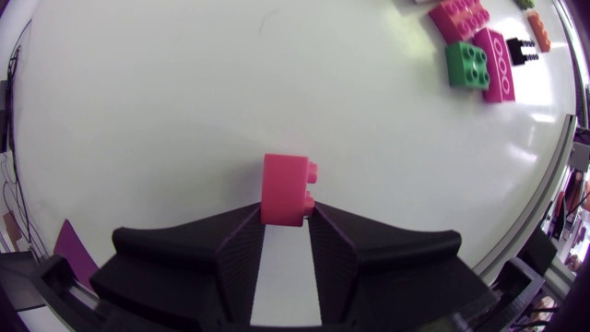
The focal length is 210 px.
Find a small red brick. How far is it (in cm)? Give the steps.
Location: (285, 188)
Opposite edges: (262, 188), (308, 192)
Size in pixels = sqrt((308 - 262)^2 + (192 - 188)^2) = 46 px
Physical size ≈ 2.2 cm
Distance from the camera = focal length * physical size / size in pixels = 210 * 2.2 / 46 = 10.0 cm
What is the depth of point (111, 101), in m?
0.128
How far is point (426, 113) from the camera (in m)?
0.120
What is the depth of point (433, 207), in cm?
13.0
